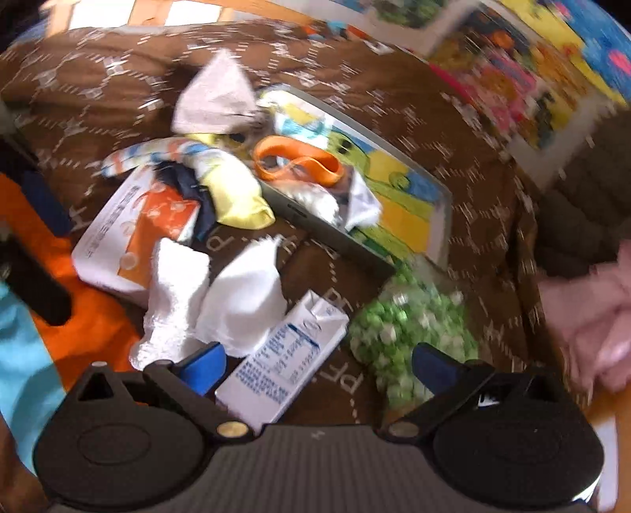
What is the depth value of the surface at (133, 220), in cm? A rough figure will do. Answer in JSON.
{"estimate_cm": 19}

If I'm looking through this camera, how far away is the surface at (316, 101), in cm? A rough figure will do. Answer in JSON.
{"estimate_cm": 45}

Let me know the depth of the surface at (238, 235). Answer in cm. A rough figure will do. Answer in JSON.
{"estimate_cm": 28}

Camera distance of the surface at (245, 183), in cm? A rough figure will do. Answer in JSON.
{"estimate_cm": 24}

